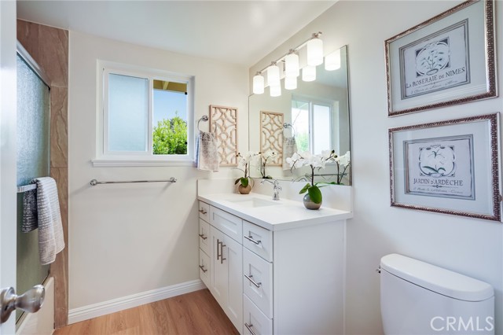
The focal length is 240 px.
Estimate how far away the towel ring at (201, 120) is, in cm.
224.0
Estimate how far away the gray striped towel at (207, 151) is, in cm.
217.2
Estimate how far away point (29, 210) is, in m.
1.258
